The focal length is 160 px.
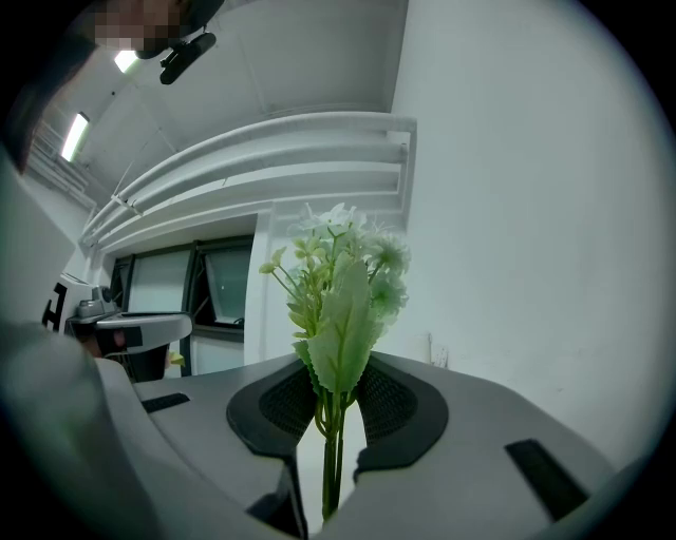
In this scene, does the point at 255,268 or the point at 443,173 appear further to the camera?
the point at 255,268

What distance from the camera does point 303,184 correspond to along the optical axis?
3.687 feet

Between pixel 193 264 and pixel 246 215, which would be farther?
pixel 193 264

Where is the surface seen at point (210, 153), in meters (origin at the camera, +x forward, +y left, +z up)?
(0.705, 0.823, 0.746)

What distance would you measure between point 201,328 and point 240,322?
39.2 cm

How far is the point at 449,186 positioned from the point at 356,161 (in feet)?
2.205

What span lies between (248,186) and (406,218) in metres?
1.218

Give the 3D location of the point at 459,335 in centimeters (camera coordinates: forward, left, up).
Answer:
(49.9, -45.6, -25.0)

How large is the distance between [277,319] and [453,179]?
1127 millimetres

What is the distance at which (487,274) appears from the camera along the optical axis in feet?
1.241

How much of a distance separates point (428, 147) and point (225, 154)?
154.1 centimetres

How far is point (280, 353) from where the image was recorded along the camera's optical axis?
856 millimetres

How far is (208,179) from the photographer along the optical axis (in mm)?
890

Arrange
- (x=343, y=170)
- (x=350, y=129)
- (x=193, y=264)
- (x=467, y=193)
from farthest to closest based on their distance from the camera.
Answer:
(x=193, y=264) > (x=343, y=170) > (x=350, y=129) > (x=467, y=193)

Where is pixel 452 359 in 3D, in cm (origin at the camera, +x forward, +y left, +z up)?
(52.4, -46.0, -36.5)

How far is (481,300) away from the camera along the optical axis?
404 mm

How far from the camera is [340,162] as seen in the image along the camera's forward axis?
1.036 metres

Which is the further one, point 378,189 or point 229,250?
point 229,250

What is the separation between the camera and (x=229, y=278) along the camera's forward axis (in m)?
1.465

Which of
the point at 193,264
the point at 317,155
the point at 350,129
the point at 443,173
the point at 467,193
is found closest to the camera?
the point at 467,193

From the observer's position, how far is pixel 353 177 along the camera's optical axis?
108.9 cm

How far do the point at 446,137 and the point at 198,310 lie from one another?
7.263 feet

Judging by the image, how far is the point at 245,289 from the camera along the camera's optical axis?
56.89 inches
